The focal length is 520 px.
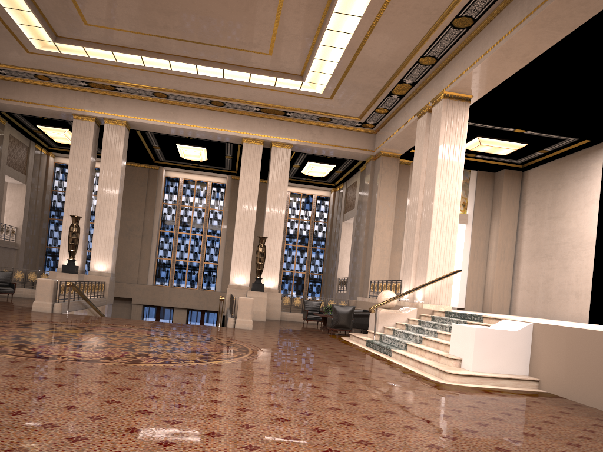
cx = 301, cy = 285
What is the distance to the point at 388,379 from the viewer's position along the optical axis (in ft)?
23.5

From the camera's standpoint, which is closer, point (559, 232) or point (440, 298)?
point (440, 298)

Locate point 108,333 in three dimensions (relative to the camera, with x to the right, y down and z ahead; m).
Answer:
(-3.54, 0.88, 9.50)

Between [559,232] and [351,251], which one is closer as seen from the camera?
[559,232]

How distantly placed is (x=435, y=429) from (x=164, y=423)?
2.31m

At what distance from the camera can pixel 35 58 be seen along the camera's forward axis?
15.6 meters

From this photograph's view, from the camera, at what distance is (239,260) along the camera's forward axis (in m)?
18.5

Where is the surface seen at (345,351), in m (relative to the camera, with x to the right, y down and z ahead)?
(0.86, 1.30, 10.22)

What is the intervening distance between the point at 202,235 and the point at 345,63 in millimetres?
13505

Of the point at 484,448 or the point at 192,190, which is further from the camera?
the point at 192,190

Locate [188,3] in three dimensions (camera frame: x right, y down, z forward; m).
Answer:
(-2.61, -6.49, 11.94)

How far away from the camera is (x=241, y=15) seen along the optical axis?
1220 cm

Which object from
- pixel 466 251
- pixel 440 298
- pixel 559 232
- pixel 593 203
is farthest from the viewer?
pixel 466 251

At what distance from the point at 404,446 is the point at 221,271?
21.7 metres

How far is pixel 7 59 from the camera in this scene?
15878 millimetres

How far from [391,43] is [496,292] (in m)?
10.3

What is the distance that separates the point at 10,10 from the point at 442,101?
10890 mm

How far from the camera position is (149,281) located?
24603mm

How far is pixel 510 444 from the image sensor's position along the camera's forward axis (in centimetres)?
433

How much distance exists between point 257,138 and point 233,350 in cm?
1151

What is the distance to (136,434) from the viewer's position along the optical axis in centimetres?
361

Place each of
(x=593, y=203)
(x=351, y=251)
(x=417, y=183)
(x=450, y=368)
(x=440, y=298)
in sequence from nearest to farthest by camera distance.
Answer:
(x=450, y=368), (x=440, y=298), (x=417, y=183), (x=593, y=203), (x=351, y=251)

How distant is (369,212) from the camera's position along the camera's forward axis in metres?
19.2
